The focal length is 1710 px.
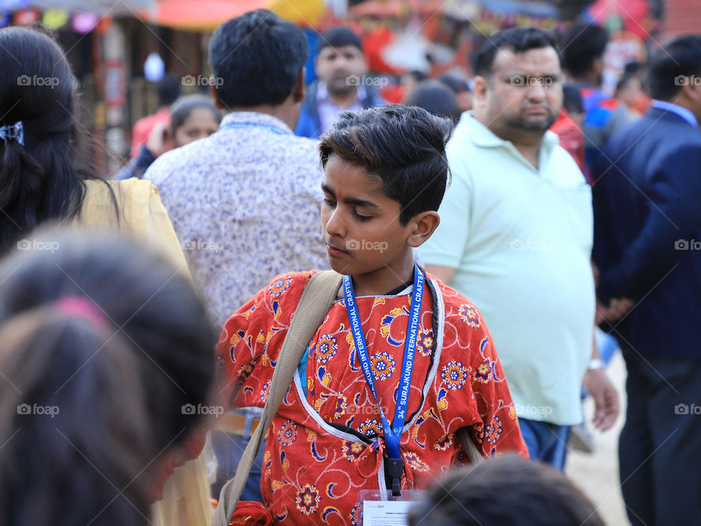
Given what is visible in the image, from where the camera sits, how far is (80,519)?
1786 mm

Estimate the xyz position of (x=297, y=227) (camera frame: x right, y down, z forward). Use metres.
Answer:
(-0.16, -0.11, 5.13)

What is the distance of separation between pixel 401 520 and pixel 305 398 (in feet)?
1.37

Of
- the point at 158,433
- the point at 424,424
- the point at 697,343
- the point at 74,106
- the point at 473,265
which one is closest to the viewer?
the point at 158,433

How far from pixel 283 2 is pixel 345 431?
1508 cm

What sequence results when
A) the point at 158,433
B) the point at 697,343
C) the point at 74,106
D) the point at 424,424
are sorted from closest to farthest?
the point at 158,433 < the point at 424,424 < the point at 74,106 < the point at 697,343

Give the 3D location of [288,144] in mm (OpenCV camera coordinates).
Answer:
(-196, -373, 5363)

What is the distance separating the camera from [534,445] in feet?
18.5

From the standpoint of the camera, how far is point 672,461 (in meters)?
6.84

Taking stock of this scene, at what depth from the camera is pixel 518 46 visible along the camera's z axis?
20.6 ft

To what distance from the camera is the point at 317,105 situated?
36.9ft

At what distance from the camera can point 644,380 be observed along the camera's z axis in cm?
714

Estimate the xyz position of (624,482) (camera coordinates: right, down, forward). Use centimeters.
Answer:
(117, 93, 727)

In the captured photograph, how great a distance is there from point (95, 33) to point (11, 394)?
1828 cm

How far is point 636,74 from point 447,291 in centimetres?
1220

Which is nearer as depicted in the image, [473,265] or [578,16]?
[473,265]

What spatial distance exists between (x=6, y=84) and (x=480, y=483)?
7.70 feet

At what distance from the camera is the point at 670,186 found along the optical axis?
6.62 meters

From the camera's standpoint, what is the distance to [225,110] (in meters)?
5.83

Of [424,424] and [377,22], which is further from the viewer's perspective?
[377,22]

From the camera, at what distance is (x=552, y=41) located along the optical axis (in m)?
6.51

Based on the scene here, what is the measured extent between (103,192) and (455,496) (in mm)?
2272

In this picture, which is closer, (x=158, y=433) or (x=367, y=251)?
(x=158, y=433)
